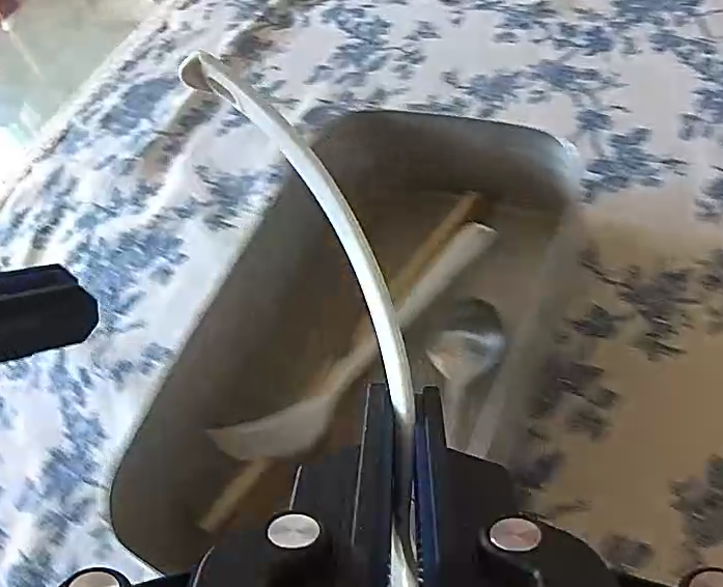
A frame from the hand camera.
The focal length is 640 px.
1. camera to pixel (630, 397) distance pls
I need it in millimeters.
229mm
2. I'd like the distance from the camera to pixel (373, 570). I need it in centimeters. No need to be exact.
8cm
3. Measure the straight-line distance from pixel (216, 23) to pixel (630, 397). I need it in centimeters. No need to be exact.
43cm
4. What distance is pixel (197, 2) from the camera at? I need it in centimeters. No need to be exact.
53cm
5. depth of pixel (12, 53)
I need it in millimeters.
639mm
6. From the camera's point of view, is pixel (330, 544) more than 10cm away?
No
